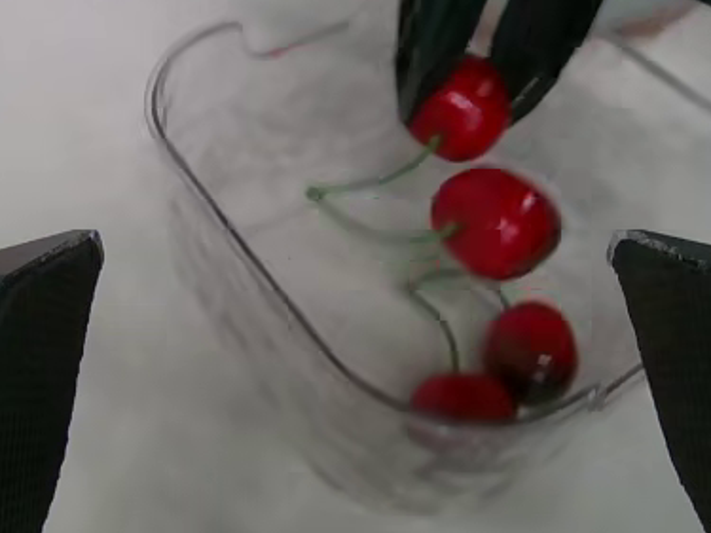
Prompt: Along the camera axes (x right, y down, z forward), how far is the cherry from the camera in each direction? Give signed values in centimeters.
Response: (5.2, 0.7, 18.6)

